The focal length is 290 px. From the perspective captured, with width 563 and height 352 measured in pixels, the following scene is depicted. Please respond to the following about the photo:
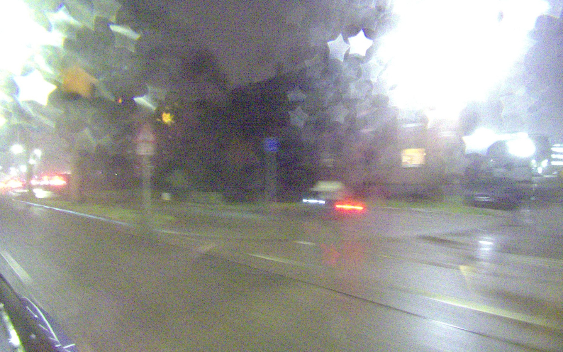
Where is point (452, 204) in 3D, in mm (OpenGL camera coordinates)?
(8471, -1370, -14124)

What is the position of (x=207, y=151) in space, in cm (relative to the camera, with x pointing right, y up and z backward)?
(-371, 124, -1560)

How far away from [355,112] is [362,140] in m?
2.26

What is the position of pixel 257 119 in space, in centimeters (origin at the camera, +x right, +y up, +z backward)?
(-102, 287, -1553)

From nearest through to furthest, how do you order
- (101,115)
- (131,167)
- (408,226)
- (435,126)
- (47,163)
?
(408,226), (435,126), (47,163), (101,115), (131,167)

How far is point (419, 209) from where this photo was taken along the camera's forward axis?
13.3m

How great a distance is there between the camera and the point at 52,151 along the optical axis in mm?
27184

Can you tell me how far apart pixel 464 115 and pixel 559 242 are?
15045 mm

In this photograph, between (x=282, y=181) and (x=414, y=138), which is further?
(x=414, y=138)

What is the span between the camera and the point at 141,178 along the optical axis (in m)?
48.0

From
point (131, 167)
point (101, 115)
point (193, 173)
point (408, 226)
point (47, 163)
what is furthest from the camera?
point (131, 167)

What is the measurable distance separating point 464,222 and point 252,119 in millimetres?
11926

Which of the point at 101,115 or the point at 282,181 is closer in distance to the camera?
the point at 282,181

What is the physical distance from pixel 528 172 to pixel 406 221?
65143mm

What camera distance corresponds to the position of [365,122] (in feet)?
88.7

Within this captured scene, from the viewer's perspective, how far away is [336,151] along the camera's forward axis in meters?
16.5

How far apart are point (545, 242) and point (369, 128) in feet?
69.2

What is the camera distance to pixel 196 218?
11.3 metres

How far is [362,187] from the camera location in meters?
22.8

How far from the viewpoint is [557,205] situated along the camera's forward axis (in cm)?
1524

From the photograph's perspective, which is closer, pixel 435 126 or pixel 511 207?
pixel 511 207

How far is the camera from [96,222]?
38.4 ft

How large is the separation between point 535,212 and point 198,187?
1660 centimetres
